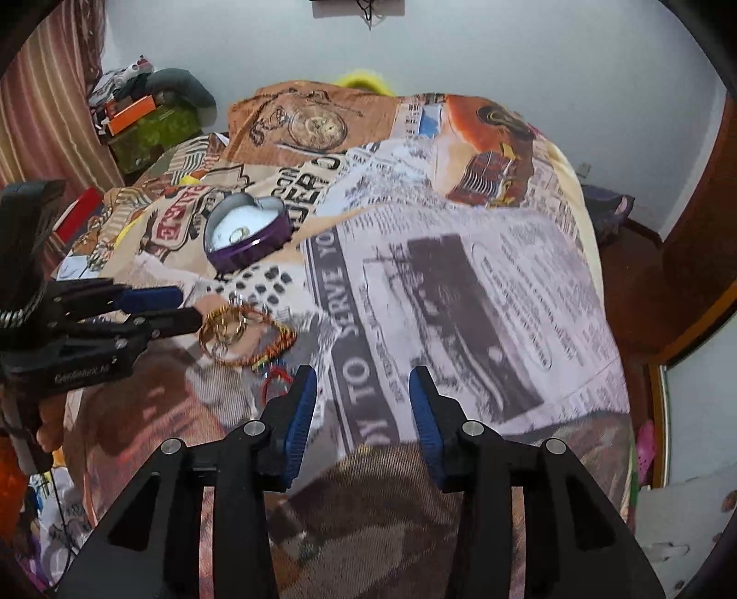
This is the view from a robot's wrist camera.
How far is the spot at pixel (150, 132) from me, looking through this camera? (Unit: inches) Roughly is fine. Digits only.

39

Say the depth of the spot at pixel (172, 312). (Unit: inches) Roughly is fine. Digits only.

6

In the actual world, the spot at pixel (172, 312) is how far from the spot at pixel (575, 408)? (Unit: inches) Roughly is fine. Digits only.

11

